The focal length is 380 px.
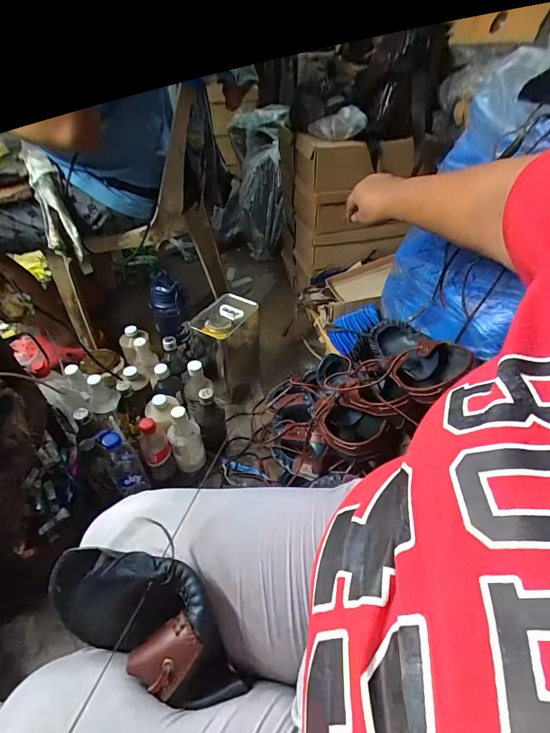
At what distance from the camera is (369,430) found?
2.434 feet

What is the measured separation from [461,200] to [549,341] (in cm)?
26.7

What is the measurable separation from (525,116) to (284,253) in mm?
878

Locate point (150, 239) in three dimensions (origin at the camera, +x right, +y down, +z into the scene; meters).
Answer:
(-0.287, -0.293, 0.887)

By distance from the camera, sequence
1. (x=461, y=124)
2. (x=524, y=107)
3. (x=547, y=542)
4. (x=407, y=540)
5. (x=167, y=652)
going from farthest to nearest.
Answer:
(x=461, y=124)
(x=524, y=107)
(x=167, y=652)
(x=407, y=540)
(x=547, y=542)

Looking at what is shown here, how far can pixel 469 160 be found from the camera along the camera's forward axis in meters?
0.64

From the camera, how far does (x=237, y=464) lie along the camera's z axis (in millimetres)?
888

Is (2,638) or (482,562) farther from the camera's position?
(2,638)

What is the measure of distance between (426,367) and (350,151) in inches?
24.29

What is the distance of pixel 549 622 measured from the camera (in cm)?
12.7

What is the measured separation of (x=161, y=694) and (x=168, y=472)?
0.58m

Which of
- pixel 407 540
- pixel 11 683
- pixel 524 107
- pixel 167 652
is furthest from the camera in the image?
pixel 11 683

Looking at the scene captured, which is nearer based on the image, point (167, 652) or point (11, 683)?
point (167, 652)

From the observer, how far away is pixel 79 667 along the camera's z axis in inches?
12.58

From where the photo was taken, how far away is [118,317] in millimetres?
1485

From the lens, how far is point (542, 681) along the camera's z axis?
0.396ft

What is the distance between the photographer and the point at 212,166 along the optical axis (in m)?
1.06

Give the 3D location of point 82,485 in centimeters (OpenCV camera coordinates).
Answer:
(-38.6, 23.9, 77.3)

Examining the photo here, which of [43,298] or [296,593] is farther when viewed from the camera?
[43,298]

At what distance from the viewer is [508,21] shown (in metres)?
0.67

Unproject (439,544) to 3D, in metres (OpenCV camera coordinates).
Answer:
(0.071, 0.077, 0.166)

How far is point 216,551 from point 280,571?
58 mm

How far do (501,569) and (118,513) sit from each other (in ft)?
1.10
